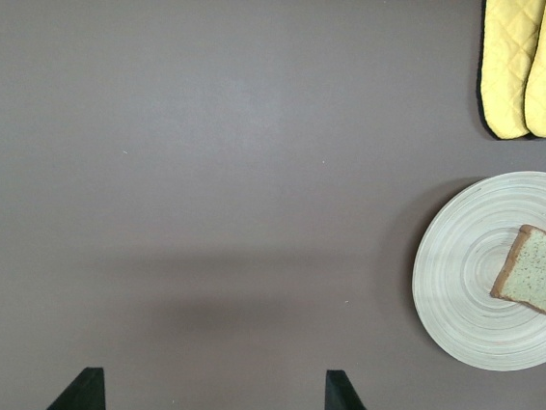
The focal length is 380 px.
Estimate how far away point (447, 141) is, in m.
0.535
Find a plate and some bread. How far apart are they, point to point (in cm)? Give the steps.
Plate: at (491, 333), depth: about 55.7 cm
Bread: at (521, 280), depth: about 54.4 cm
Difference across the image: about 8.9 cm
Depth difference = 55.7 - 54.4 = 1.3 cm
Distance = sqrt(difference across the image^2 + depth difference^2) = sqrt(8.9^2 + 1.3^2) = 9.0 cm
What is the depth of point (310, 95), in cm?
52.0
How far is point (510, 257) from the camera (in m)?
0.542
